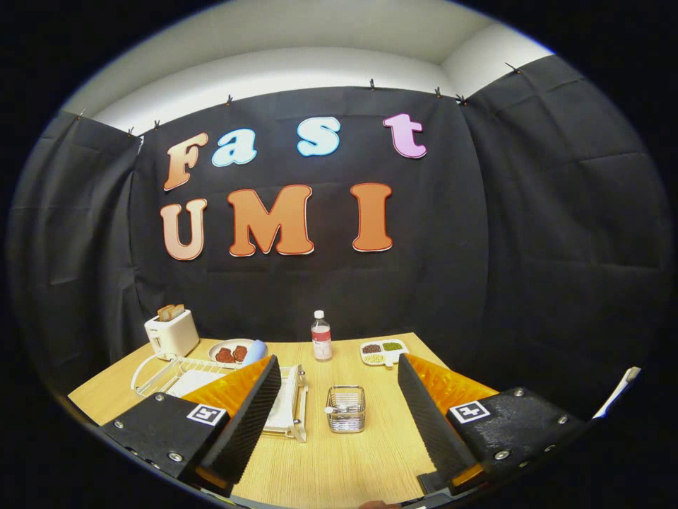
The spot at pixel (315, 154) is less than 57 inches from camera, true?
yes
The spot at pixel (226, 163) is less than 20 inches from camera, true?
no
The spot at pixel (203, 168) is less than 20 inches from camera, true?
no
The spot at pixel (270, 166) is less than 40 inches from camera, true?
yes
The spot at pixel (258, 145) is less than 20 inches from camera, true?
no
The spot at pixel (516, 174) is less than 10 inches from camera, true?
no
